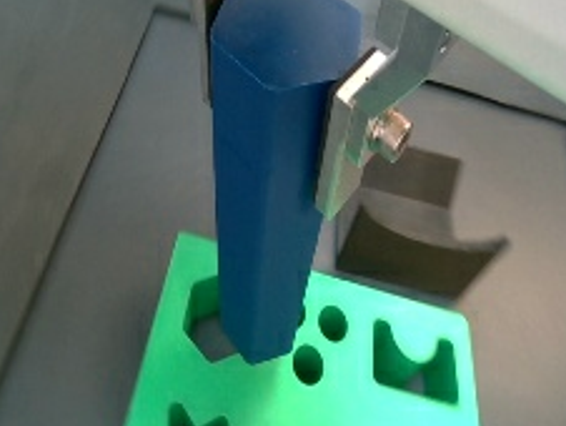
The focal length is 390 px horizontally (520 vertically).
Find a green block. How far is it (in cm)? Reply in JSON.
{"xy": [374, 394], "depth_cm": 26.9}
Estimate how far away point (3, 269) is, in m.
0.302
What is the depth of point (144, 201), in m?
0.378
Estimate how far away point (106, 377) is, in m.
0.303
